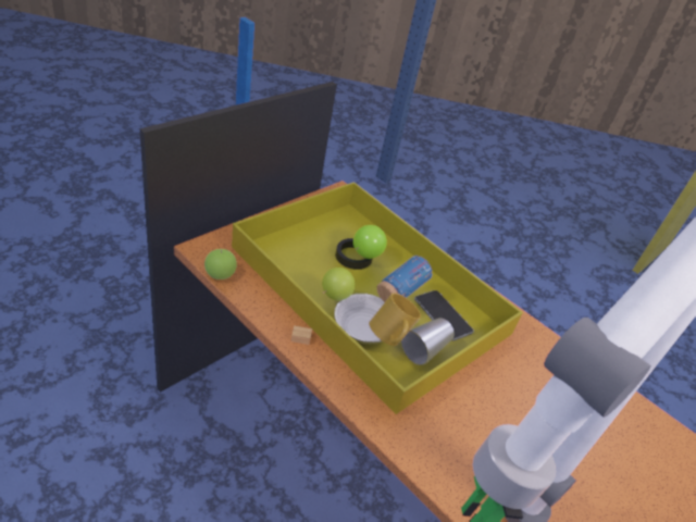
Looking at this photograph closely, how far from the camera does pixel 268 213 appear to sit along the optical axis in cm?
149.9

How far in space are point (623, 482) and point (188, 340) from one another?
128.8 cm

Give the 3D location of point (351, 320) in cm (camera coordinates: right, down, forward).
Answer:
(0.9, 13.6, 135.7)

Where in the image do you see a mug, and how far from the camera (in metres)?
[394,319], 1.215 metres

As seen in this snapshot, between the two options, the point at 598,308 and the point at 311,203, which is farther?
the point at 598,308

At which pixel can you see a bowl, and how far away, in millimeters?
(358, 317), 1369 millimeters

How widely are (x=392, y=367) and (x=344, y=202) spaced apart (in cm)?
58.2

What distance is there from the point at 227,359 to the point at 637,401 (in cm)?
131.4

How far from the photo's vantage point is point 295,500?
1737 millimetres

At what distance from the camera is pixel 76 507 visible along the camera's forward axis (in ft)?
5.32

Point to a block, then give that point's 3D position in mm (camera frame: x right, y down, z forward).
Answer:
(301,335), at (-100, 161, 1280)

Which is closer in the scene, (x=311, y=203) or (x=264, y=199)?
(x=311, y=203)

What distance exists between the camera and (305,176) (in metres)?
1.83

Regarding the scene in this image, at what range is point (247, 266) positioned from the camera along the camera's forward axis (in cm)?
144.6

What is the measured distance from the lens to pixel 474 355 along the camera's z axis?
1.31 meters

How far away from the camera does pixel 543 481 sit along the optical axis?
0.62 m

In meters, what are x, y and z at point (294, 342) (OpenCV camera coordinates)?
(-0.117, 0.176, 1.289)

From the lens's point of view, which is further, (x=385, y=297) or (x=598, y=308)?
(x=598, y=308)

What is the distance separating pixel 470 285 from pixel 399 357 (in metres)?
0.29

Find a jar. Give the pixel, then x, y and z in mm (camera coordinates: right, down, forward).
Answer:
[406,278], at (131, 40, 1334)

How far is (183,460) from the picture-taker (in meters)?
1.77
